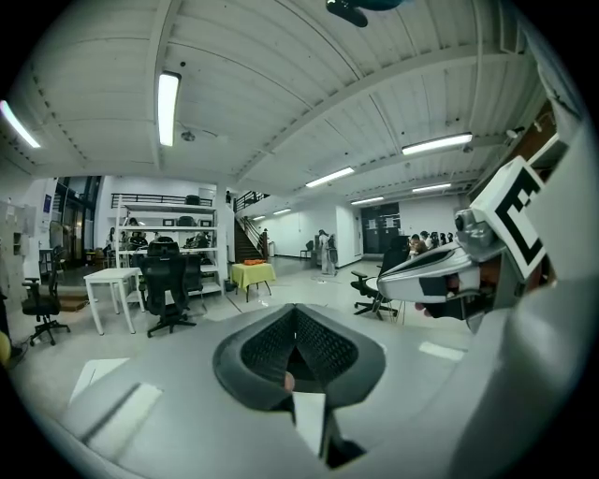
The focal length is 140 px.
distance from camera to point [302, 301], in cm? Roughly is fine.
248

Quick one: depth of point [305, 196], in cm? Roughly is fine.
527

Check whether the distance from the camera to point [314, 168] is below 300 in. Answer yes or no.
Yes.

